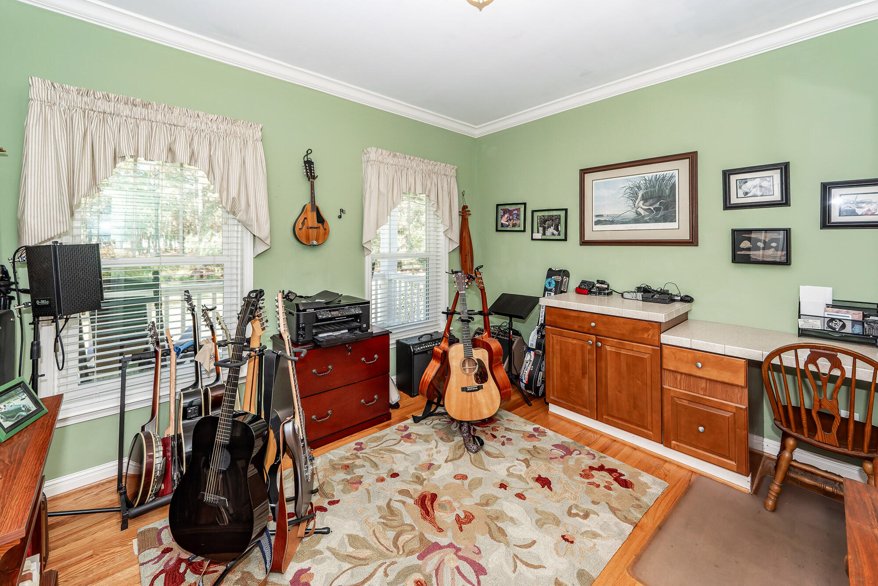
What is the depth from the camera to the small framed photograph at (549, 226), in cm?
292.5
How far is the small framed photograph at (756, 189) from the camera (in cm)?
205.5
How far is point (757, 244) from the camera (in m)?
2.023
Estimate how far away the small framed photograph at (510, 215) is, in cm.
333.2
